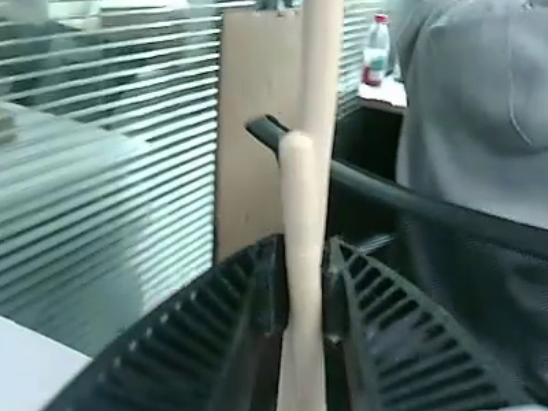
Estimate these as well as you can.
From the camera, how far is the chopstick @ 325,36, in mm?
116 mm.
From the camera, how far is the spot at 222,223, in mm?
1235 mm.
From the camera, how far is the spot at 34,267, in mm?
920 mm.
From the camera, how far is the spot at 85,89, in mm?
914 mm.
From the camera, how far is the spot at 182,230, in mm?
1158 mm.
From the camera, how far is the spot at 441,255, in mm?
707 mm.
